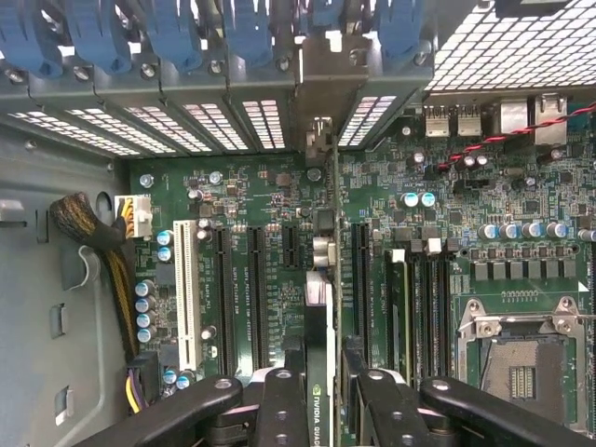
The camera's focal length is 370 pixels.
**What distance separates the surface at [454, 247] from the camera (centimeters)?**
19.9 cm.

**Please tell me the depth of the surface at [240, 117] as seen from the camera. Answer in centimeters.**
Approximately 14.1 cm.

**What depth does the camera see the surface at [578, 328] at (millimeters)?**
It's roughly 216 mm from the lens.

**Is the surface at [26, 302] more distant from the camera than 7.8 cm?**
yes

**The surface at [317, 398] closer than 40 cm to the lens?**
yes

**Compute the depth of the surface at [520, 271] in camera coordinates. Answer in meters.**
Around 0.210 m.

